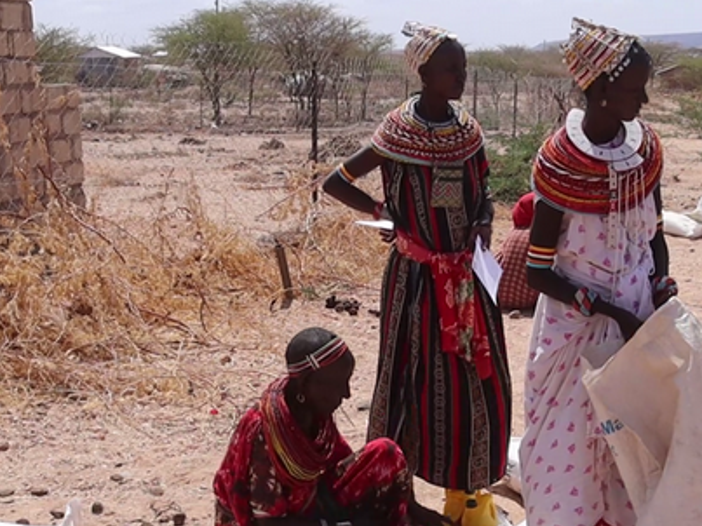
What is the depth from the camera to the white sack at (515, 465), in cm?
412.1
